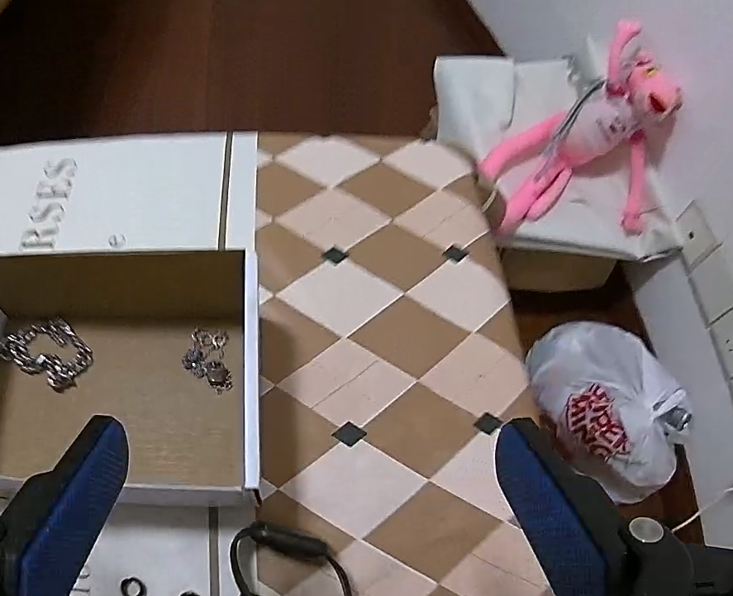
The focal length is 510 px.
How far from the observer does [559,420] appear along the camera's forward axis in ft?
2.19

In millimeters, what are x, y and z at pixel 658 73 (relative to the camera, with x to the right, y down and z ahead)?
(451, -329, 625)

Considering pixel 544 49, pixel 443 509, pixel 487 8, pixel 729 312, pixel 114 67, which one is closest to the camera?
pixel 443 509

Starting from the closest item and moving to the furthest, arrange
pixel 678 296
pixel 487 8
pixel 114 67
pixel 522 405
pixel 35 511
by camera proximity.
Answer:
pixel 35 511, pixel 522 405, pixel 678 296, pixel 114 67, pixel 487 8

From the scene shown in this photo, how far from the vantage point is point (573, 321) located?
852 mm

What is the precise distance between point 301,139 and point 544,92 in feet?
2.16

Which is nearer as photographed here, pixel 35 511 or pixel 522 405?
pixel 35 511

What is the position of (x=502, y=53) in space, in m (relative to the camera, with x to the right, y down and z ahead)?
(0.370, -0.630, 1.191)

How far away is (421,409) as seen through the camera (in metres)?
0.30

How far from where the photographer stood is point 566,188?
0.78m

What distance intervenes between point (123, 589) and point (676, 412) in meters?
0.70

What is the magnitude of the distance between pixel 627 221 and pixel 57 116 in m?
1.21

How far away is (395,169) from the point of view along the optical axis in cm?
39.1

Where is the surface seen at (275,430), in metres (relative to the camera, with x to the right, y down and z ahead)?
(-0.050, 0.075, 0.278)

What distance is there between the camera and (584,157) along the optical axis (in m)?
0.76

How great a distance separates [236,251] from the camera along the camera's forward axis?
0.825ft

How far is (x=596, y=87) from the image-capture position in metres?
0.71

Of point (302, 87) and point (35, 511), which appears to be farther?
point (302, 87)

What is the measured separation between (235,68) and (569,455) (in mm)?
1106

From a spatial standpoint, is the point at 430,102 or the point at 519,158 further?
the point at 430,102

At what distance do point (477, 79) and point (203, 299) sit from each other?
778 millimetres

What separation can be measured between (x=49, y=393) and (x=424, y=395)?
228 millimetres

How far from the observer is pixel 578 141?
2.444 feet
